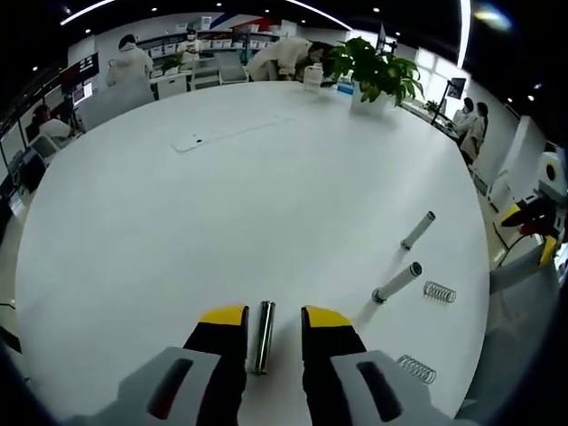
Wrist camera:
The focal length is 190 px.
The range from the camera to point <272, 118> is four hundred thirty-two millimetres.
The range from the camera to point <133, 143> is three hundred sixteen millimetres.
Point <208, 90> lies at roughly six hundred eighty-eight millimetres from the camera.
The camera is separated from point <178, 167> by two hundred fifty-seven millimetres.
